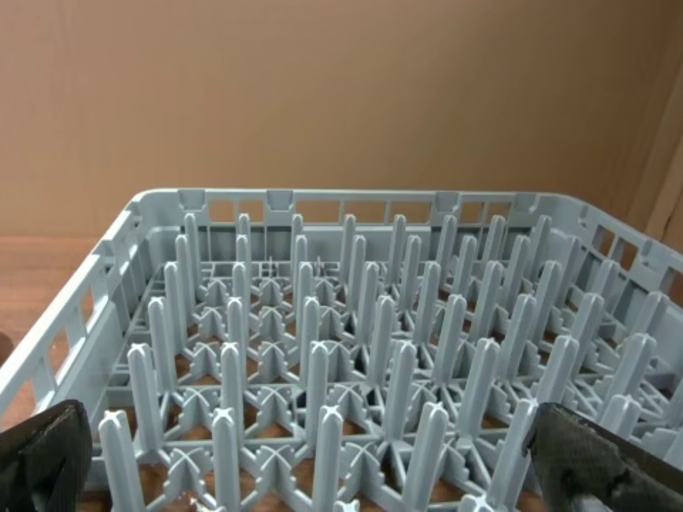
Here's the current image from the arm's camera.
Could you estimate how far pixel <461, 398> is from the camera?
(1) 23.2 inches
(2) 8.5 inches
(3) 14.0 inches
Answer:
(3)
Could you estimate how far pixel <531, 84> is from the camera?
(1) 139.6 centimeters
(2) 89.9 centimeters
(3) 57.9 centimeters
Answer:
(3)
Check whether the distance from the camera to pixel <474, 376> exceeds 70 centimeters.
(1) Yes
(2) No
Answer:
(2)
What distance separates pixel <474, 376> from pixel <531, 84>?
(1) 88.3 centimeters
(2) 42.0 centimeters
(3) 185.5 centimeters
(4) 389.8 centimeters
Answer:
(2)
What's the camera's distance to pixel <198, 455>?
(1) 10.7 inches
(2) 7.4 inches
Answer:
(1)
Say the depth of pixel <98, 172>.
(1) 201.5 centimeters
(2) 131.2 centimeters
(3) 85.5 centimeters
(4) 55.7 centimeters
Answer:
(4)
